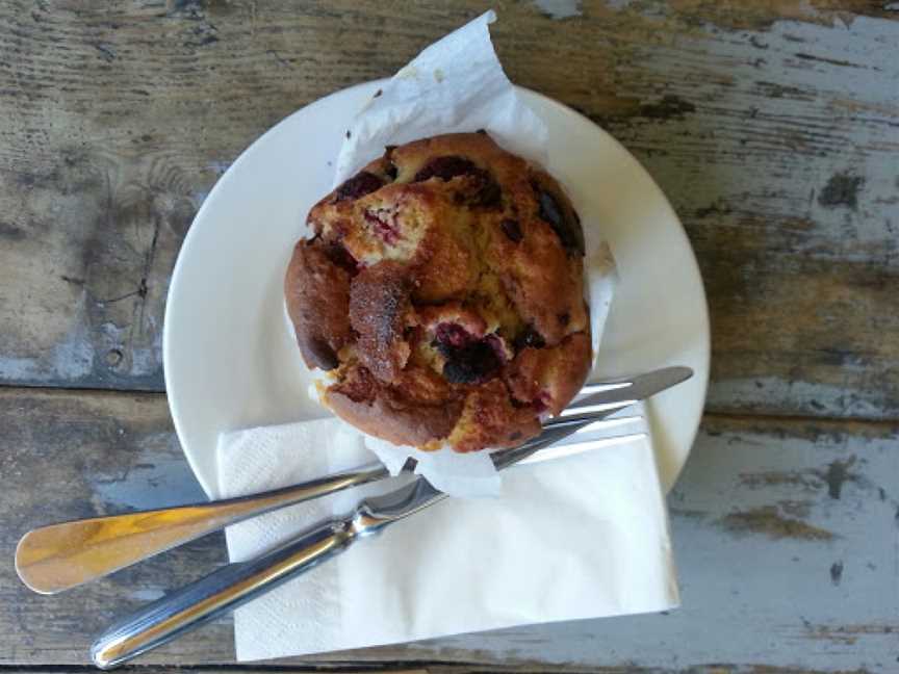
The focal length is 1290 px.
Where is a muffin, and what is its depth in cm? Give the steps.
Position in the image: (443, 296)
Edge pixels: (421, 140), (465, 449)
Size in the image = √((465 − 421)² + (449 − 140)²) = 312 px
Physical size ≈ 9.1 cm
Distance from the camera = focal length × physical size ÷ size in the image = 1290 × 9.1 ÷ 312 = 37.6 cm
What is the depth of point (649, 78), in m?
0.451
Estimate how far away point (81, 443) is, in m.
0.454
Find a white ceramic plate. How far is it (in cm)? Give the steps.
Position in the image: (267, 224)
Edge pixels: (172, 294), (696, 265)
Size in the image = √((696 − 172)² + (294 − 265)²) = 525 px
Physical size ≈ 16.9 cm
Distance from the camera = focal length × physical size ÷ size in the image = 1290 × 16.9 ÷ 525 = 41.5 cm
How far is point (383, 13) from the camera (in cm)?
44.2
